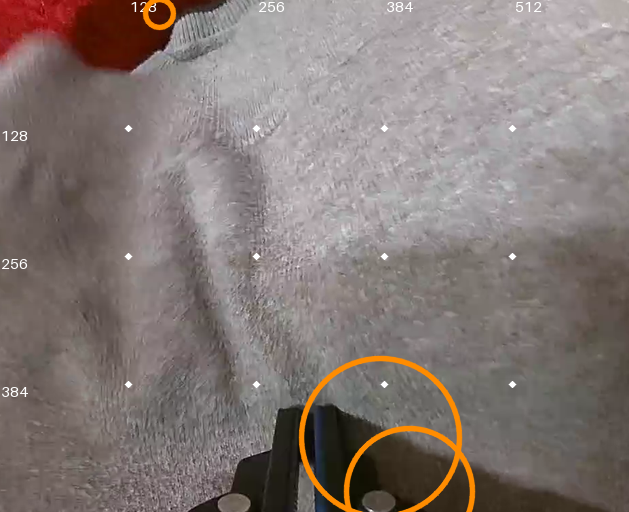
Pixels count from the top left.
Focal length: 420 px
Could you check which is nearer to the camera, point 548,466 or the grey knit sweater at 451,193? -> point 548,466
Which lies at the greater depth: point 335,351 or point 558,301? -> point 335,351
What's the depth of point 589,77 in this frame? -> 8.9 cm
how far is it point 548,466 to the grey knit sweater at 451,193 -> 7.5 cm
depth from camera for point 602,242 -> 8.3 cm
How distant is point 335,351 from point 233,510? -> 5.6 cm
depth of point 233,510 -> 7.0 cm
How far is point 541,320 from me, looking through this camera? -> 8.8 cm
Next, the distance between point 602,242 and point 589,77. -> 4.7 cm
